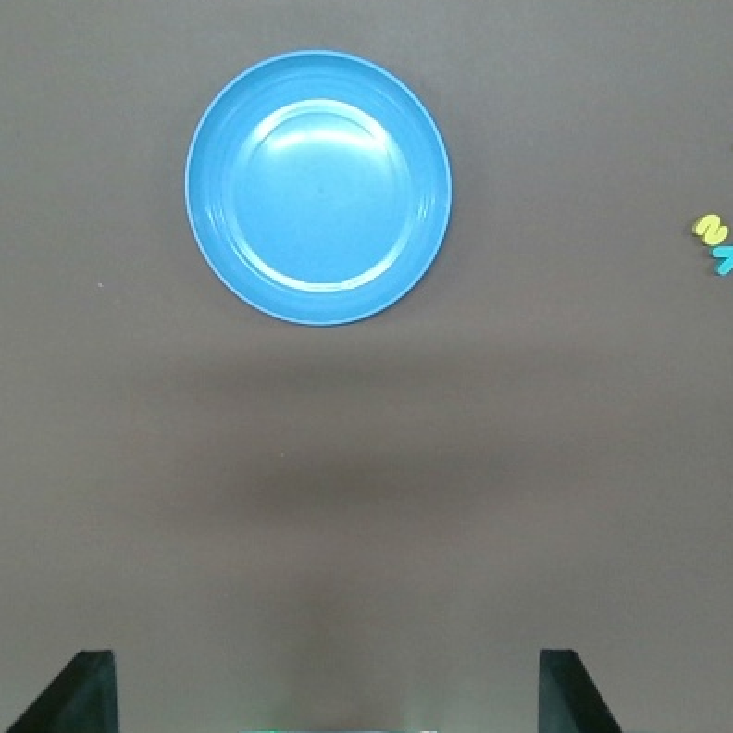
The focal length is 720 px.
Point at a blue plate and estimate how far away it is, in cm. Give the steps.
Location: (317, 189)
Edge pixels: (318, 50), (318, 324)
Size in the image = 324 - 50 = 274 px
True size: about 19.9 cm
Distance from the camera = focal length * true size / size in the image = 720 * 19.9 / 274 = 52.3 cm
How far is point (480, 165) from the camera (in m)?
0.551
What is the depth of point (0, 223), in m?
0.561
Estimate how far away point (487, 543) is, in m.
0.643
